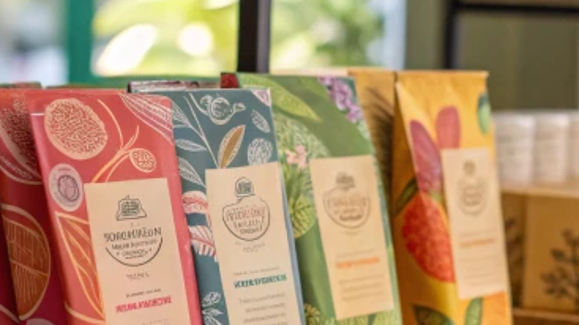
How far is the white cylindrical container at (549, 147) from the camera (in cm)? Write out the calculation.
Edge pixels: (552, 111), (551, 182)
True size ≈ 8.7 cm
Size in the image = sqrt((552 - 551)^2 + (182 - 111)^2) = 71 px
Focal length ≈ 1360 px
Depth = focal length * true size / size in the image = 1360 * 8.7 / 71 = 166.6 cm
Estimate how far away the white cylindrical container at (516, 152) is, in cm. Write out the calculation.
Edge pixels: (513, 111), (514, 184)
True size ≈ 8.6 cm
Size in the image = sqrt((514 - 513)^2 + (184 - 111)^2) = 73 px
Depth = focal length * true size / size in the image = 1360 * 8.6 / 73 = 160.2 cm
